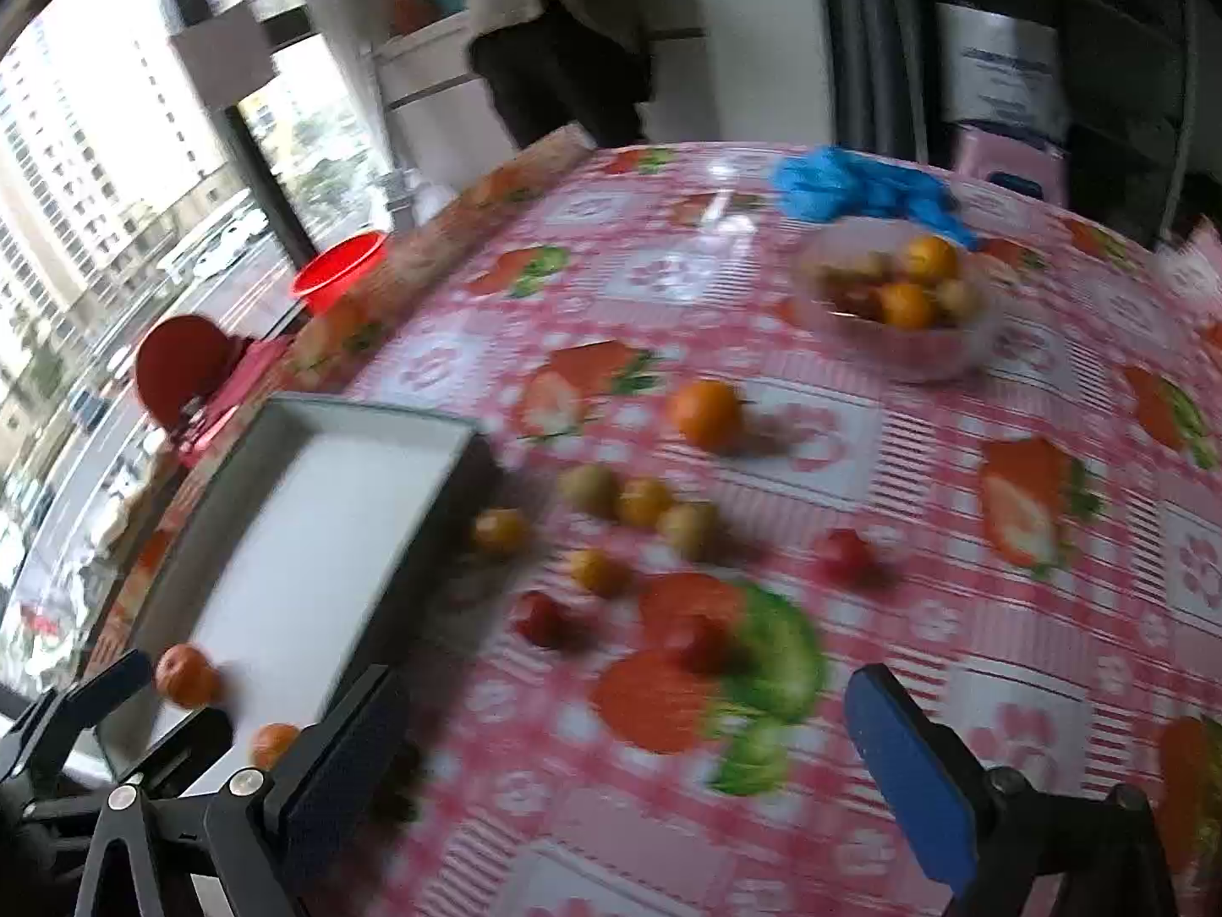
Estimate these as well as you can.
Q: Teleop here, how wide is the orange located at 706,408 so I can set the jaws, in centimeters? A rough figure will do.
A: 3 cm.
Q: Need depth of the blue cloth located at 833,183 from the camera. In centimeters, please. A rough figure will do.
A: 34 cm.
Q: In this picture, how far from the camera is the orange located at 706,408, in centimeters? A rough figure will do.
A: 22 cm.
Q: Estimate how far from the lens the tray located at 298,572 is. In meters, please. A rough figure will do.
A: 0.25 m.
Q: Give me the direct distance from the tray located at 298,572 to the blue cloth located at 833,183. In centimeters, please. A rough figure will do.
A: 48 cm.
